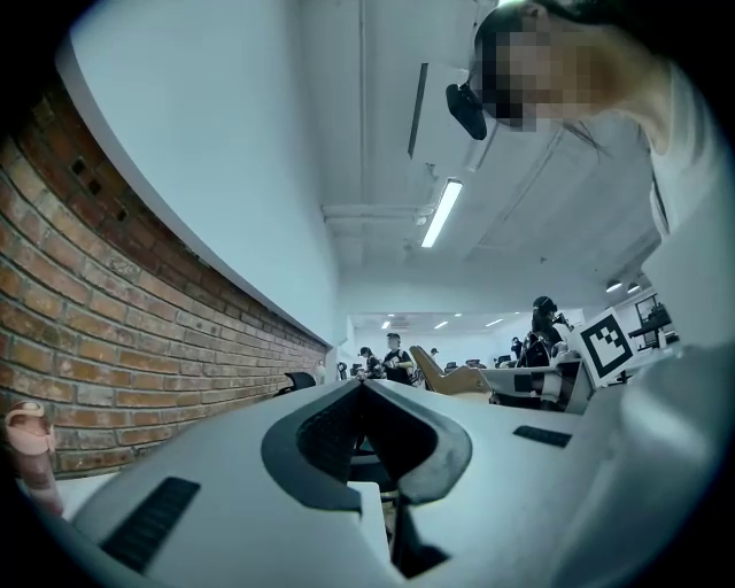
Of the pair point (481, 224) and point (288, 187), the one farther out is point (481, 224).
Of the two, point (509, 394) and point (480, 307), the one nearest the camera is point (509, 394).
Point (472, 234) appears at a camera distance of 2.96 meters.
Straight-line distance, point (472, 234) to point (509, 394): 3.65 meters.
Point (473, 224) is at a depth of 2.73 meters.
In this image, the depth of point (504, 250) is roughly 3.33 meters.
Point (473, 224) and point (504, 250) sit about 1.43 meters from each other.
